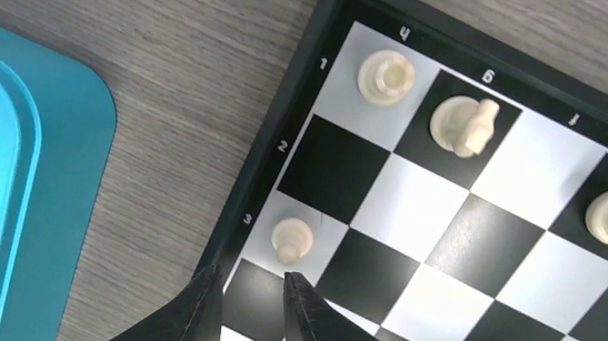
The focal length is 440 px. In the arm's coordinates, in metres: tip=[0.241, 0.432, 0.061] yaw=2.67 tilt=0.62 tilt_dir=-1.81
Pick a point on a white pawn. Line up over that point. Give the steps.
White pawn: at (387, 73)
Spot straight below the gripper: (263, 255)
Error right in the picture ≈ 0.040 m
Error up in the picture ≈ 0.067 m
Picture right, in the arm's axes = (cos(yaw), sin(yaw)) = (cos(2.67), sin(2.67)) = (-0.891, 0.454)
Picture up, in the arm's axes = (-sin(yaw), cos(yaw)) = (-0.454, -0.891)
Move = error right × picture right + error up × picture up = 0.040 × (-0.891, 0.454) + 0.067 × (-0.454, -0.891) = (-0.066, -0.042) m
Target = tip + move = (0.241, 0.432) + (-0.066, -0.042) = (0.175, 0.390) m
Length of the move = √((-0.066)² + (-0.042)²) = 0.078 m
Lined up already (within 0.02 m)? 0.078 ≥ 0.02, so no
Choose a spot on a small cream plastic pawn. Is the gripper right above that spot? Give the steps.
Small cream plastic pawn: at (291, 239)
Spot straight below the gripper: (263, 255)
Error right in the picture ≈ 0.012 m
Error up in the picture ≈ 0.008 m
Picture right, in the arm's axes = (cos(yaw), sin(yaw)) = (cos(2.67), sin(2.67)) = (-0.891, 0.454)
Picture up, in the arm's axes = (-sin(yaw), cos(yaw)) = (-0.454, -0.891)
Move = error right × picture right + error up × picture up = 0.012 × (-0.891, 0.454) + 0.008 × (-0.454, -0.891) = (-0.014, -0.002) m
Target = tip + move = (0.241, 0.432) + (-0.014, -0.002) = (0.227, 0.430) m
Length of the move = √((-0.014)² + (-0.002)²) = 0.014 m
Lined up (within 0.02 m)? 0.014 < 0.02, so yes
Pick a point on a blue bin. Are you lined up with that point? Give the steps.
Blue bin: at (21, 200)
Spot straight below the gripper: (263, 255)
Error right in the picture ≈ -0.074 m
Error up in the picture ≈ 0.028 m
Picture right, in the arm's axes = (cos(yaw), sin(yaw)) = (cos(2.67), sin(2.67)) = (-0.891, 0.454)
Picture up, in the arm's axes = (-sin(yaw), cos(yaw)) = (-0.454, -0.891)
Move = error right × picture right + error up × picture up = -0.074 × (-0.891, 0.454) + 0.028 × (-0.454, -0.891) = (0.053, -0.059) m
Target = tip + move = (0.241, 0.432) + (0.053, -0.059) = (0.294, 0.373) m
Length of the move = √(0.053² + (-0.059)²) = 0.079 m
Lined up (within 0.02 m)? 0.079 ≥ 0.02, so no
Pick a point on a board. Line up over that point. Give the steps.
Board: at (441, 248)
Spot straight below the gripper: (263, 255)
Error right in the picture ≈ 0.068 m
Error up in the picture ≈ 0.007 m
Picture right, in the arm's axes = (cos(yaw), sin(yaw)) = (cos(2.67), sin(2.67)) = (-0.891, 0.454)
Picture up, in the arm's axes = (-sin(yaw), cos(yaw)) = (-0.454, -0.891)
Move = error right × picture right + error up × picture up = 0.068 × (-0.891, 0.454) + 0.007 × (-0.454, -0.891) = (-0.064, 0.025) m
Target = tip + move = (0.241, 0.432) + (-0.064, 0.025) = (0.177, 0.457) m
Length of the move = √((-0.064)² + 0.025²) = 0.069 m
Lined up already (within 0.02 m)? 0.069 ≥ 0.02, so no
